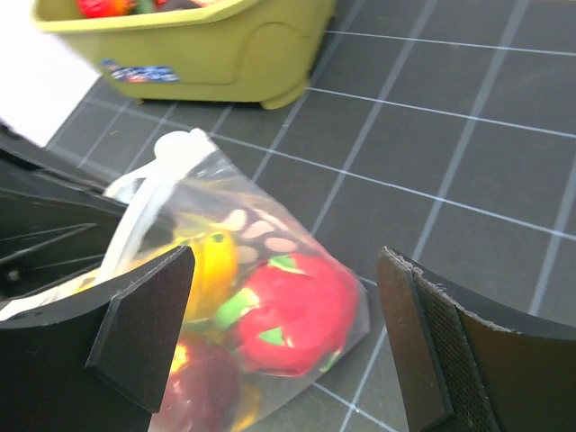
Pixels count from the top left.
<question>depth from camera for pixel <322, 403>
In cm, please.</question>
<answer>31.4 centimeters</answer>
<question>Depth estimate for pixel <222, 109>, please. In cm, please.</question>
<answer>51.7 centimeters</answer>
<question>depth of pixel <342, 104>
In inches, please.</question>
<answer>17.8 inches</answer>
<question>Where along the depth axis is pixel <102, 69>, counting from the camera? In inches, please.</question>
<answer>19.6 inches</answer>
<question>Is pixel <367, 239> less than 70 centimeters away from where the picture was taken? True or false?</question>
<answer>True</answer>
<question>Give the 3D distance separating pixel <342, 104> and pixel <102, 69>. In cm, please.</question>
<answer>34.5 centimeters</answer>
